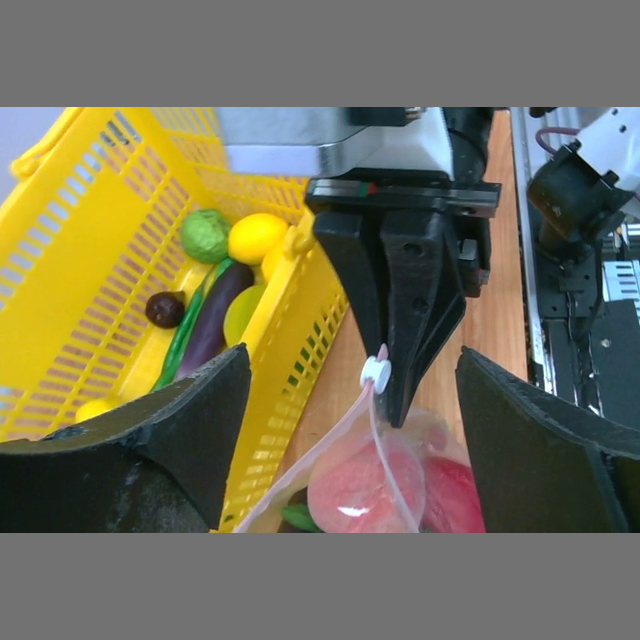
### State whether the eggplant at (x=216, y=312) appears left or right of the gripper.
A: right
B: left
B

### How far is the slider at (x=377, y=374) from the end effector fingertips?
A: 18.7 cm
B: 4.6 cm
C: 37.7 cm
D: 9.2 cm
B

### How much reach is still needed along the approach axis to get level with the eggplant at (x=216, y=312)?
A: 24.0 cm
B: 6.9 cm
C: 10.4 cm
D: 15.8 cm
A

